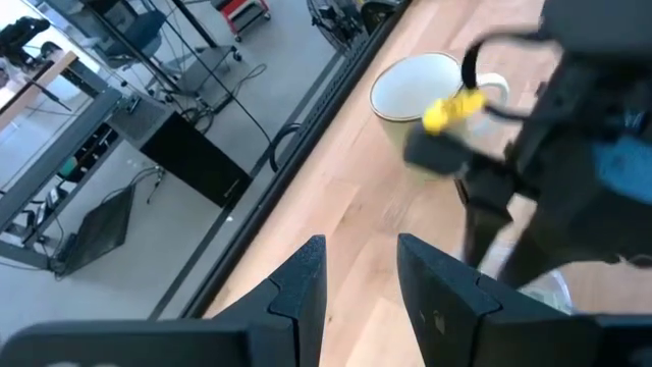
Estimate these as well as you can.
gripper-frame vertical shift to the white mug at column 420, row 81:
0.043 m up.
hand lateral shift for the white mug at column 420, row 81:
0.080 m right.
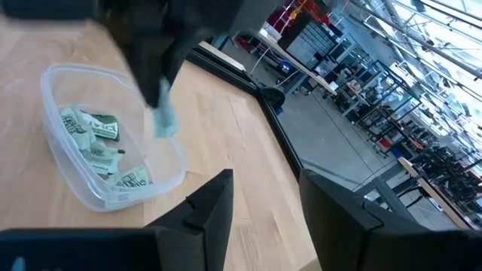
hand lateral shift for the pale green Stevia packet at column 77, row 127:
0.168 m left.
